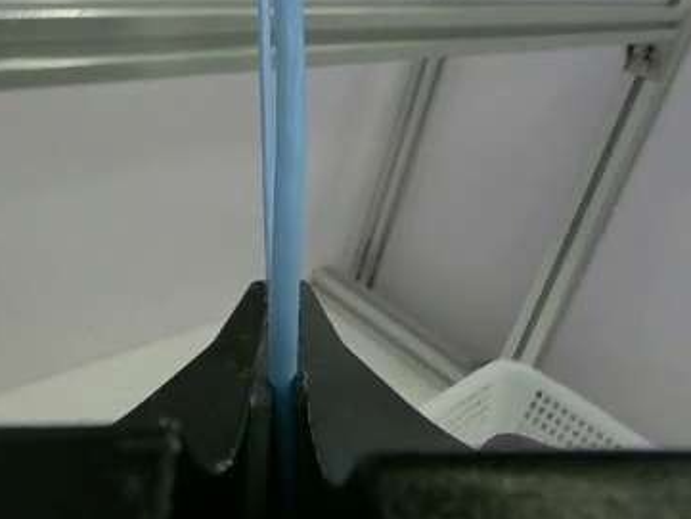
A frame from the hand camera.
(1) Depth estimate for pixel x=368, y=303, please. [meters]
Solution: 1.028
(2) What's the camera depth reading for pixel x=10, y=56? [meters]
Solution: 0.262
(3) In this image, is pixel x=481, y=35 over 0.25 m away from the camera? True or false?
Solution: True.
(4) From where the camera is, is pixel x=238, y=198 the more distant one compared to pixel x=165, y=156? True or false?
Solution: True.
